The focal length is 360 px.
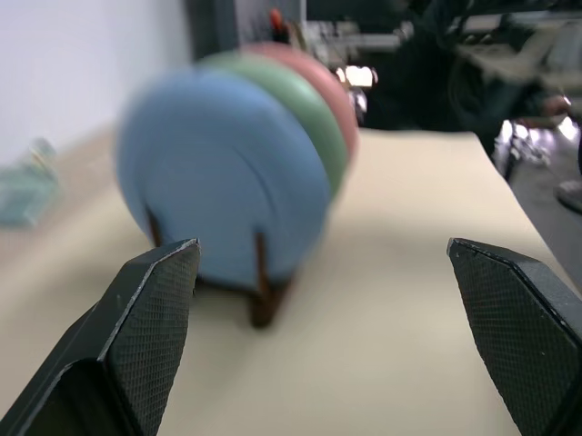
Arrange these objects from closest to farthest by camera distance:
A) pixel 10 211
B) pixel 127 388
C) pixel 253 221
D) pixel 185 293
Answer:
pixel 127 388 < pixel 185 293 < pixel 253 221 < pixel 10 211

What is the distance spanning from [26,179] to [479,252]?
63.1cm

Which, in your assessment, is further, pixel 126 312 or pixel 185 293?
pixel 185 293

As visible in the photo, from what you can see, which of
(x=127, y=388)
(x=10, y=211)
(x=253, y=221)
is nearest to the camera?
(x=127, y=388)

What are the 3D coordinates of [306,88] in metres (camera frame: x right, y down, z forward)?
(0.013, -0.115, 0.308)

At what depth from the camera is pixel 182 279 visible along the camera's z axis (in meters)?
0.088

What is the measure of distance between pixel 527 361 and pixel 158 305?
2.91 inches

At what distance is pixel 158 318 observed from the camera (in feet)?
0.241

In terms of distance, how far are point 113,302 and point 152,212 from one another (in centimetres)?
25.9

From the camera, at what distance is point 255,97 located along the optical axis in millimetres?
245

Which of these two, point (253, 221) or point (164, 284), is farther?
point (253, 221)

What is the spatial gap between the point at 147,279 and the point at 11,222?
521mm

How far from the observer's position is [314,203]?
268 millimetres

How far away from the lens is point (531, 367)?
0.068 metres

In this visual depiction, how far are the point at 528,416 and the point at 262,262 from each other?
0.237m

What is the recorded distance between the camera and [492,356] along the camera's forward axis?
0.081 meters

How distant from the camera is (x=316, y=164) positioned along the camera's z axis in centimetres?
26.1

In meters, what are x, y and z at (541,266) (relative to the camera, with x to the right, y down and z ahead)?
(0.051, 0.009, 0.073)

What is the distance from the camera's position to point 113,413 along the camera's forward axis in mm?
61

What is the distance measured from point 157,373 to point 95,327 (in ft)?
0.059

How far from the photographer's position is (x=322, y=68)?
37.0cm

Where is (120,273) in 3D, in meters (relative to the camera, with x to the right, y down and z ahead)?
(-0.035, 0.011, 0.073)

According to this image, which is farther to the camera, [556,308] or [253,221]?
[253,221]
